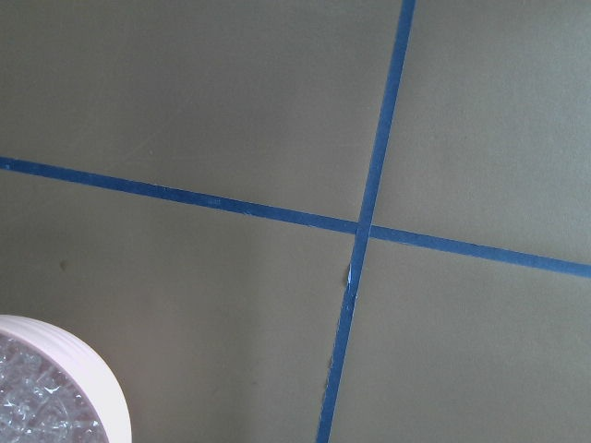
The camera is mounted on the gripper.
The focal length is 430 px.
lens-to-point (354,53) distance ... 33.7 cm
point (204,79) depth (from camera) ... 33.8 cm
point (170,422) depth from viewpoint ... 35.1 cm
viewer distance to point (78,414) ... 30.4 cm
estimated 3D distance, point (354,53) to point (327,305) ... 20.3 cm
camera range to point (327,305) ... 34.6 cm
spatial distance point (170,422) to point (78,414) ... 7.5 cm
